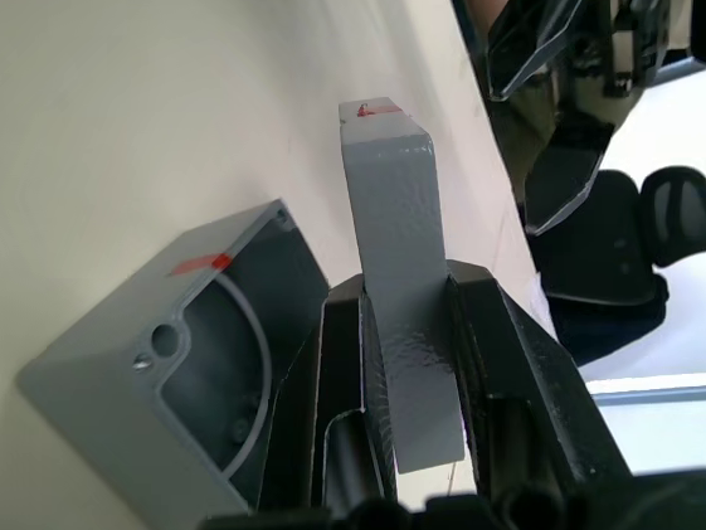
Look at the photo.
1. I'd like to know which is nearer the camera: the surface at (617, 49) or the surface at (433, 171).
surface at (433, 171)
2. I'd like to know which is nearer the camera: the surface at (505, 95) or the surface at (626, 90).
surface at (505, 95)
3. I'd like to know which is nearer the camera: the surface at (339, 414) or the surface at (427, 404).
surface at (339, 414)
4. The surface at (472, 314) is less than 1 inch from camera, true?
no
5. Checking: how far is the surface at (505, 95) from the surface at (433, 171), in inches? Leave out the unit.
3.3
